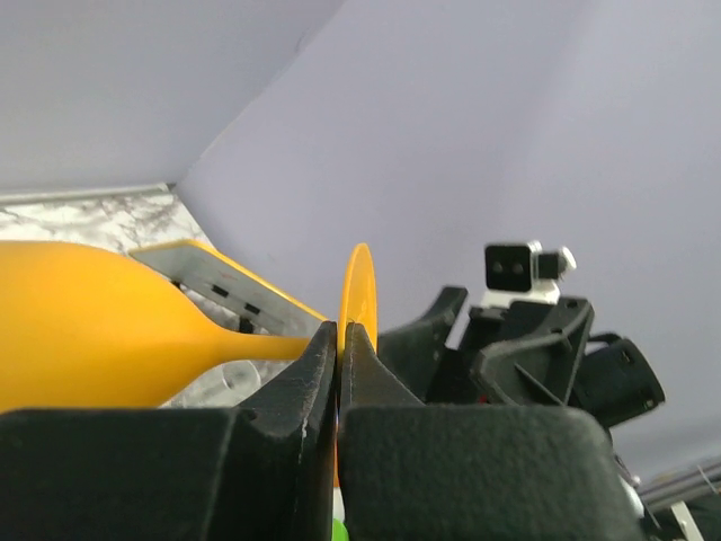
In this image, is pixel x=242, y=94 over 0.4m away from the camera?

yes

